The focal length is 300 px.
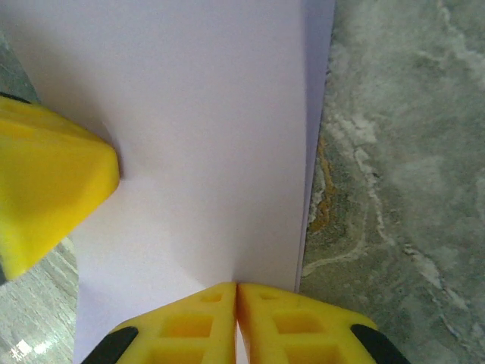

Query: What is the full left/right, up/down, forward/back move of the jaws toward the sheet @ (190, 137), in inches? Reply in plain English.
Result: To get to the sheet @ (190, 137): 0.6 inches left, 1.9 inches up and 0.3 inches forward.
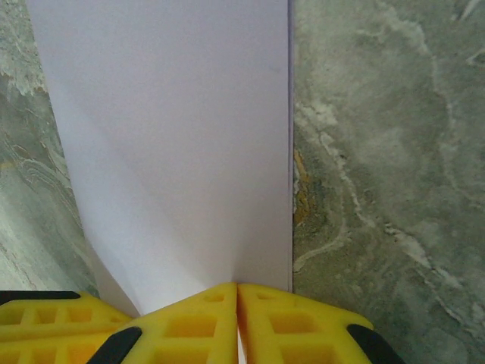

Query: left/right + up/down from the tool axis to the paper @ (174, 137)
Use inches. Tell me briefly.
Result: Approximately 0.8 inches left and 1.9 inches up.
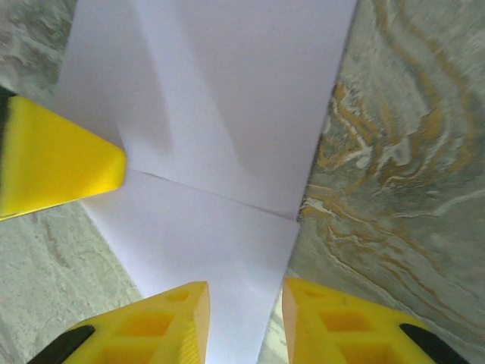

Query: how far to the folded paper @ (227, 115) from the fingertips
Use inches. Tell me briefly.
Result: About 2.8 inches from the folded paper @ (227, 115).
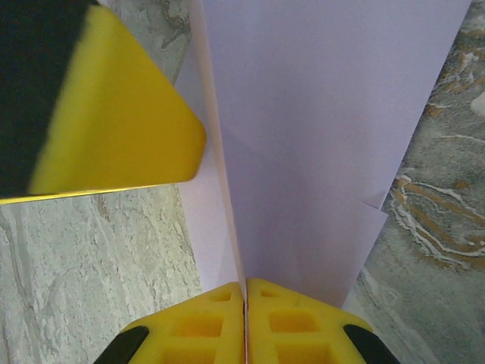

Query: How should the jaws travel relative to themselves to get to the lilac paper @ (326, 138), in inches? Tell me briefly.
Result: I'd say 1.0 inches right, 1.8 inches up and 0.8 inches forward.
